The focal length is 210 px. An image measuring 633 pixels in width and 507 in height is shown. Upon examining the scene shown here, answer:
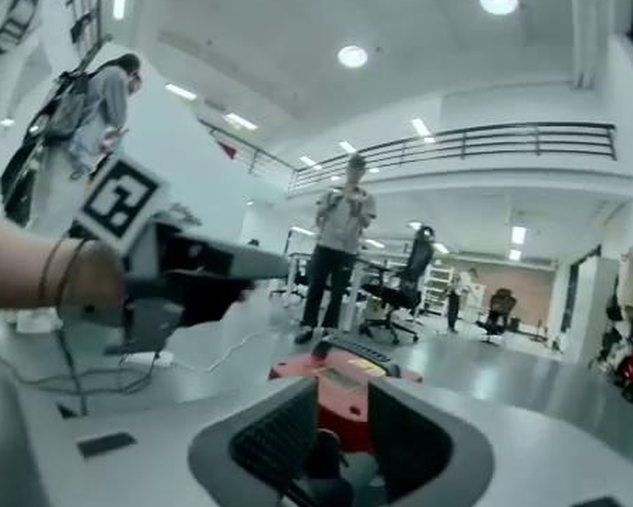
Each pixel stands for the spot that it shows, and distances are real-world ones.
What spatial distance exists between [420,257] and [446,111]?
4091 mm

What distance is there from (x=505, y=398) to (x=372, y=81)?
6614mm

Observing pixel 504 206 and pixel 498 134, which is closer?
pixel 498 134

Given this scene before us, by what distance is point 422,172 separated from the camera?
11.823 feet

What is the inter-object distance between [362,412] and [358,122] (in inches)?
300.28

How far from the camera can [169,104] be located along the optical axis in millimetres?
2848

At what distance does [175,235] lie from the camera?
0.154 meters

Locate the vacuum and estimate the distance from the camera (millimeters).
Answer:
(342, 385), 241 millimeters

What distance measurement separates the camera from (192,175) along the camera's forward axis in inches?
140.08

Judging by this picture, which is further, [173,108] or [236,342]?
[173,108]

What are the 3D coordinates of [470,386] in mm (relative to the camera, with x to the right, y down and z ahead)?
(1025, 896, 1061)

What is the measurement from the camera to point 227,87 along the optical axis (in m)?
6.345

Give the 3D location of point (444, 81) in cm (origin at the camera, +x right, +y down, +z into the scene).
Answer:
(271.1, -390.9, 358.2)

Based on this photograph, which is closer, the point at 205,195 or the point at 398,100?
the point at 205,195

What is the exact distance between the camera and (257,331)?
1.668m

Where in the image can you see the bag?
[312,473]

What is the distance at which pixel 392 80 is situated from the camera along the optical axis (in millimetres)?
4342

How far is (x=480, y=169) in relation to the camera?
9.178 feet

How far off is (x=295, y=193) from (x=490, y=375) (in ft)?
21.223
